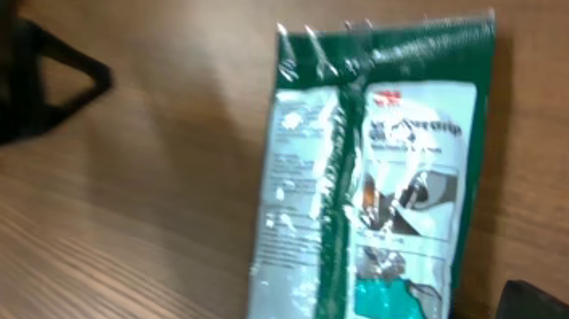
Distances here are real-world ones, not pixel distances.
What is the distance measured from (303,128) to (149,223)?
0.146 meters

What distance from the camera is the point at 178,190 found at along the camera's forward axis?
1.277ft

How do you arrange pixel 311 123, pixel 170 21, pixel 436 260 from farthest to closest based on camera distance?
pixel 170 21 → pixel 311 123 → pixel 436 260

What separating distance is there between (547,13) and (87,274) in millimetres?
372

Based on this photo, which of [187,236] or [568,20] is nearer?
[568,20]

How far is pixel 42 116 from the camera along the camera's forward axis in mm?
274

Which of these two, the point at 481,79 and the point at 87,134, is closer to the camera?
the point at 481,79

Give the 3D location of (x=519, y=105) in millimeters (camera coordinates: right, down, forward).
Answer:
(131, -31, 302)

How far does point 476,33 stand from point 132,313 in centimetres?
30.6

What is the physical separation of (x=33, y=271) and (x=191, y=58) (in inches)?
9.05

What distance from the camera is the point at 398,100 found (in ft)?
1.020

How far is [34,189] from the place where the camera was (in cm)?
45.2

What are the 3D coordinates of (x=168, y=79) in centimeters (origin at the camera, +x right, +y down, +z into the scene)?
(-9.2, -6.3, 40.4)

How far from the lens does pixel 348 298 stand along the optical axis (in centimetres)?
30.8

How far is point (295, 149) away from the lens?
1.121 feet

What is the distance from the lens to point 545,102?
29.7 cm

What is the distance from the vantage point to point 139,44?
1.380ft

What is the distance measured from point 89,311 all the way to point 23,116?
20.3cm

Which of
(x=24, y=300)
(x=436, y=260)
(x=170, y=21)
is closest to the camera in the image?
(x=436, y=260)

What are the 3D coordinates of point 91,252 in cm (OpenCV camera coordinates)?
(-15.6, 7.5, 41.8)

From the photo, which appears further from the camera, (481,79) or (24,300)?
(24,300)

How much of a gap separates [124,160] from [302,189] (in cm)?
16.1

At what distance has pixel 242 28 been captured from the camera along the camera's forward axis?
382 millimetres
